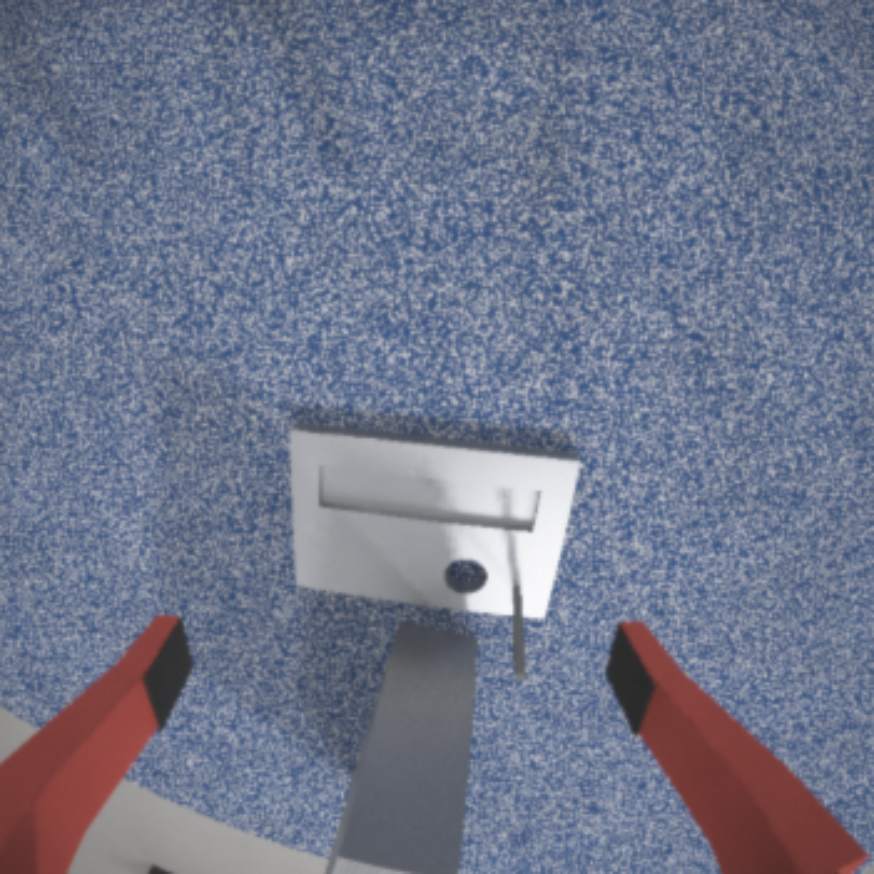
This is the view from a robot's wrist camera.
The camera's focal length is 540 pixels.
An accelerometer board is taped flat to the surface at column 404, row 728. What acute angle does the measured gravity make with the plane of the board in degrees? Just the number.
0
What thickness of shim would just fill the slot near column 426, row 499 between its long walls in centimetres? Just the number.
2
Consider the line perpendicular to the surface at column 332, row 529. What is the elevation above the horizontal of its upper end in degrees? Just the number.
90
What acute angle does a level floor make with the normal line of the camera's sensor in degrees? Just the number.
68
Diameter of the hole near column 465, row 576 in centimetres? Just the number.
2
